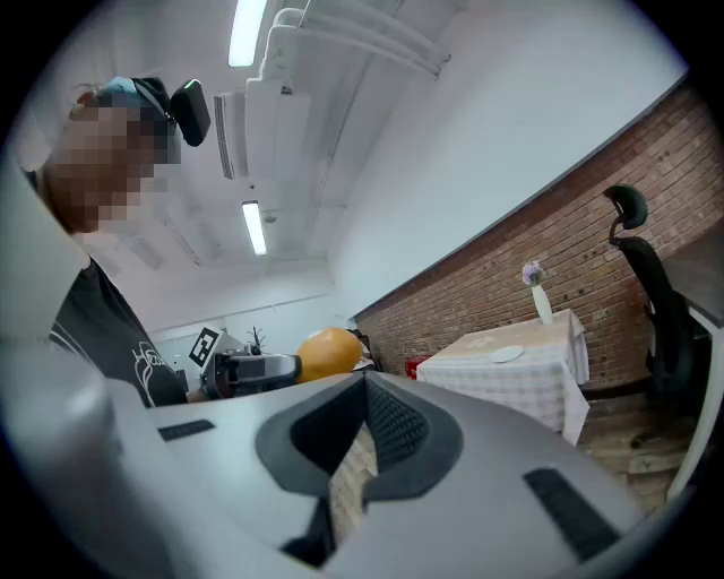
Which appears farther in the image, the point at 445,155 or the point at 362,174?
the point at 362,174

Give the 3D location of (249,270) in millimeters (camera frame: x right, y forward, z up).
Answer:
(-2582, 3446, 407)

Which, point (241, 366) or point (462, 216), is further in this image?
point (462, 216)

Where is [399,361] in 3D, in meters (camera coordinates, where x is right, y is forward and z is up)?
(0.563, 2.514, -1.129)

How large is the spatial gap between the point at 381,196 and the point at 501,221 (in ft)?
4.562

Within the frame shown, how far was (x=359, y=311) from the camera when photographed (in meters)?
3.139

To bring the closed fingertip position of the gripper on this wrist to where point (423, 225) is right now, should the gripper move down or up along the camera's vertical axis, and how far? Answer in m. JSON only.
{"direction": "up", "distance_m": 0.648}

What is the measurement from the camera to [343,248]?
3.203 metres

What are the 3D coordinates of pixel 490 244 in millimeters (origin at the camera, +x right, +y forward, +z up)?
(978, 1125, 340)

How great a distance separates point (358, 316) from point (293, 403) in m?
3.540

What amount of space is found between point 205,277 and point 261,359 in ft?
14.660

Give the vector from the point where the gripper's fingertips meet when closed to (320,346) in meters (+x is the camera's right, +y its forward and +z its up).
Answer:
(-0.041, 0.078, -0.012)

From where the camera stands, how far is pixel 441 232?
134.9 centimetres

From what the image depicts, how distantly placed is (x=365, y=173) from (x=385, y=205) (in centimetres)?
65.9

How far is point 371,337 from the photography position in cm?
320.7

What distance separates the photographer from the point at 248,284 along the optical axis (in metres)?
3.358

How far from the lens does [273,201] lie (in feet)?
7.522

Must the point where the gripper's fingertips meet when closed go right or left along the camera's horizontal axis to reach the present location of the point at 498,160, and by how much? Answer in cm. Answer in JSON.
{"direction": "right", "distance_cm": 89.6}

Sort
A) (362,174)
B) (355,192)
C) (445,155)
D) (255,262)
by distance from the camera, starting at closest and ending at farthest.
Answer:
(445,155)
(362,174)
(355,192)
(255,262)

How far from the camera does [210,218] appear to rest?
2160 mm

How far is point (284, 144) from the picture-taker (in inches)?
54.08

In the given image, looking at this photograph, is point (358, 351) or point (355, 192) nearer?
point (358, 351)

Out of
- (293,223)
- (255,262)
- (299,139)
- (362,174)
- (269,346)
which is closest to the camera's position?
(299,139)

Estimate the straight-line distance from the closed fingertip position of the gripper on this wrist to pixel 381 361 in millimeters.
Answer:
3204

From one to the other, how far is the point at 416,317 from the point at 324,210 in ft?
7.498

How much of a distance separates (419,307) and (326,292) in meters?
2.460

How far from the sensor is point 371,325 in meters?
3.112
